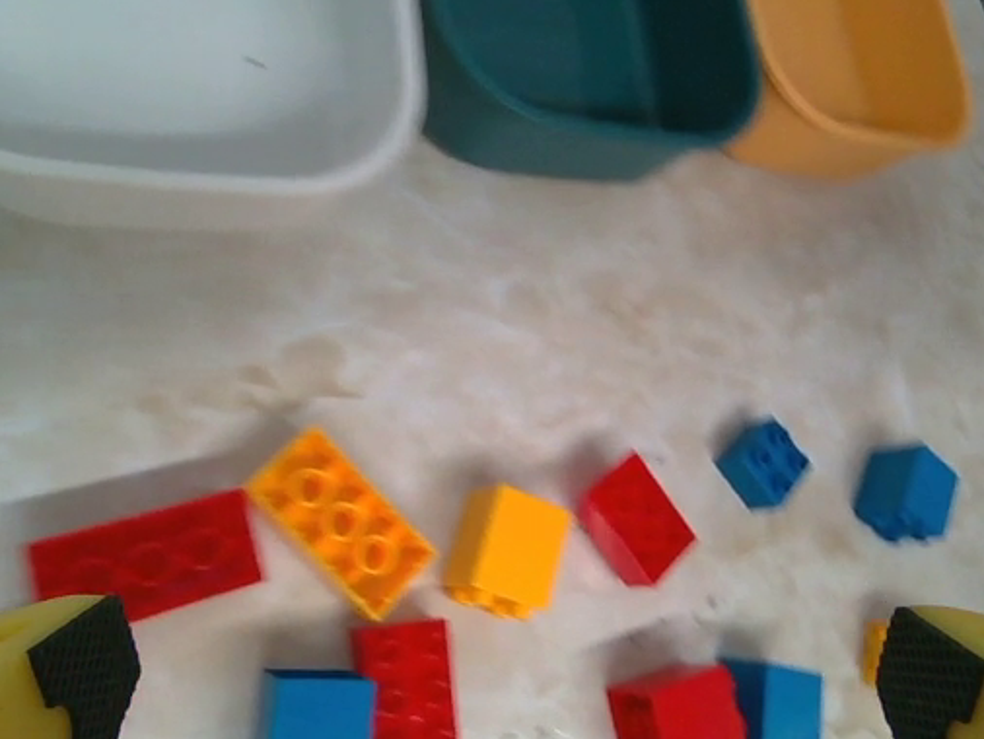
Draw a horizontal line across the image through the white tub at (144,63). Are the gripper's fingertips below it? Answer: Yes.
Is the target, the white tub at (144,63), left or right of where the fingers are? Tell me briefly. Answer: Easy: left.
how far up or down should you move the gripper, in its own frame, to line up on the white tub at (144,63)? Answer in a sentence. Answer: I'd say 4.7 cm up.
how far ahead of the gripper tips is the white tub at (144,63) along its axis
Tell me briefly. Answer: Around 24.3 cm forward.
